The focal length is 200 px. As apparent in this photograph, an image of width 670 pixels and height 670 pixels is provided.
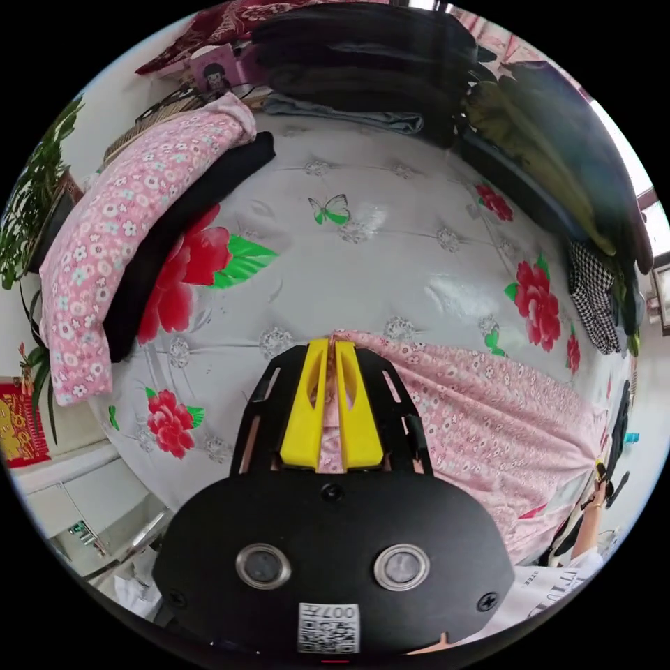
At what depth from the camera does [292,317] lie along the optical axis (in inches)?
7.07

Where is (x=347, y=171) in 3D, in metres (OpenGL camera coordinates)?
(0.013, 0.216, -0.195)

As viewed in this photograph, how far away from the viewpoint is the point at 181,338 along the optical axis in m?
0.172

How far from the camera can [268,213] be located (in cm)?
18.5

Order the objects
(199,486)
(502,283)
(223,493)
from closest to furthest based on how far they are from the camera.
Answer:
1. (223,493)
2. (199,486)
3. (502,283)

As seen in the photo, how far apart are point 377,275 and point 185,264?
0.711 feet

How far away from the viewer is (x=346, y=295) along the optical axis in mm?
184

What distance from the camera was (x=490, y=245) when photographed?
200mm

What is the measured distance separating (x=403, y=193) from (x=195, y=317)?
0.928 feet

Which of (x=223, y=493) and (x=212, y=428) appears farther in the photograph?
(x=212, y=428)

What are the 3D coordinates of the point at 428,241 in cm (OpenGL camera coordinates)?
(10.4, 11.3, -19.3)

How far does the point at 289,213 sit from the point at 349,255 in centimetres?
8.5

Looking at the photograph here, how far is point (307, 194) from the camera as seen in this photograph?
0.621ft

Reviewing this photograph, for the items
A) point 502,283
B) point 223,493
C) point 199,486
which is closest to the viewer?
point 223,493

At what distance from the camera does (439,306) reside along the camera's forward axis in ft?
0.618

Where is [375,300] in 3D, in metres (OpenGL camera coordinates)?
(0.036, 0.039, -0.185)

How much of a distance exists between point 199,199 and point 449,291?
0.997 feet

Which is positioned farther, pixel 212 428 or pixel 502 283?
pixel 502 283

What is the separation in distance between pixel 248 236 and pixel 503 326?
31.9 cm

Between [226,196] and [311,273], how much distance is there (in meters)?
0.163

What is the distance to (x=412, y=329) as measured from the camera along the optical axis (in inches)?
7.28

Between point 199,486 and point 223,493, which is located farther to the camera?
point 199,486

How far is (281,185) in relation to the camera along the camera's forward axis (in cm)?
18.8
